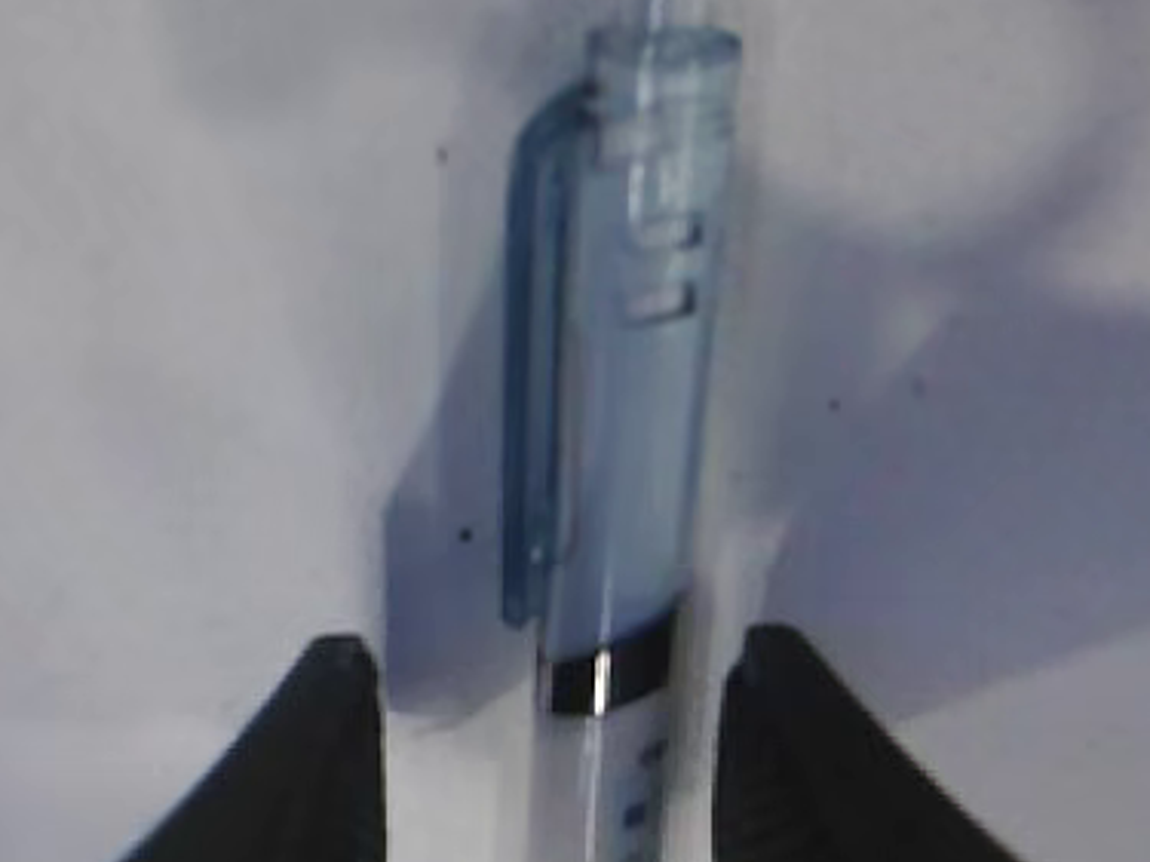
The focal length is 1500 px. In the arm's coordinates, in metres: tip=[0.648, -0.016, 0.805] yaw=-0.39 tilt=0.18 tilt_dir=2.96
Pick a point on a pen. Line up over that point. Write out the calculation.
Pen: at (624, 157)
Going straight down, the gripper lands at: (536, 674)
Error right in the image ≈ 0.006 m
Error up in the image ≈ 0.044 m
Image right, in the arm's axes = (cos(yaw), sin(yaw)) = (cos(-0.39), sin(-0.39)) = (0.925, -0.380)
Image up, in the arm's axes = (-sin(yaw), cos(yaw)) = (0.380, 0.925)
Move = error right × image right + error up × image up = 0.006 × (0.925, -0.380) + 0.044 × (0.380, 0.925) = (0.022, 0.038) m
New position = tip + move = (0.648, -0.016) + (0.022, 0.038) = (0.670, 0.022) m
Distance to move = √(0.022² + 0.038²) = 0.044 m
Lined up before moving (within 0.02 m)? 0.044 ≥ 0.02, so no
